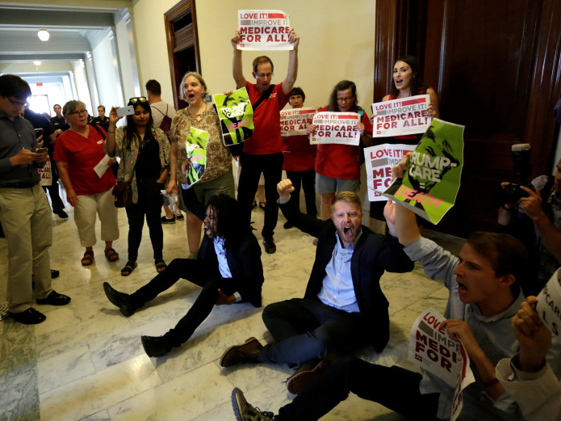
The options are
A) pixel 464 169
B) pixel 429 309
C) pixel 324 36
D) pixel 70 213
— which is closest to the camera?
pixel 429 309

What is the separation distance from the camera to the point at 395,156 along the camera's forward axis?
2498 mm

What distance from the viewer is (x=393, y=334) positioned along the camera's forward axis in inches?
81.4

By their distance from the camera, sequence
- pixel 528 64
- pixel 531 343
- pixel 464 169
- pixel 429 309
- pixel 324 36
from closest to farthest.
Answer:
pixel 531 343
pixel 429 309
pixel 528 64
pixel 464 169
pixel 324 36

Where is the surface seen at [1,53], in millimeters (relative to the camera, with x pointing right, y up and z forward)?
(-9189, 5151, 11785)

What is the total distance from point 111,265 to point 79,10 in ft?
24.5

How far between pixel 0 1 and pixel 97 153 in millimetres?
6338

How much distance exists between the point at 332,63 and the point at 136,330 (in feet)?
9.73

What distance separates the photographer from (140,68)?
815 centimetres

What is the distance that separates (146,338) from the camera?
1878 millimetres

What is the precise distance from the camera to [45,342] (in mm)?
2130

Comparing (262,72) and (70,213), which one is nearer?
(262,72)

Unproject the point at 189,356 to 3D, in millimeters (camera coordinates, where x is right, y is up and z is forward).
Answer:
(-490, -783, 1944)

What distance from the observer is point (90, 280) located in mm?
2925

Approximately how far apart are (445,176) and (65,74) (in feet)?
70.2

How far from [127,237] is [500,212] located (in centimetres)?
347

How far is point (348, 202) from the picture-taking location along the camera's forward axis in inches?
68.1

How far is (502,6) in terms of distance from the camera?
2554 millimetres

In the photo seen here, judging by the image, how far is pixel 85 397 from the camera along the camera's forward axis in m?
1.69

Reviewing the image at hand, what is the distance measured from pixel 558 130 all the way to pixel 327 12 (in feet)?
7.48

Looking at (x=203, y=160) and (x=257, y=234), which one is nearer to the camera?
(x=203, y=160)

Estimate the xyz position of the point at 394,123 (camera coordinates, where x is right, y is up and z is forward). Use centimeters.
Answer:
(80, 61, 258)

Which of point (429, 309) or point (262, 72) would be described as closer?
point (429, 309)
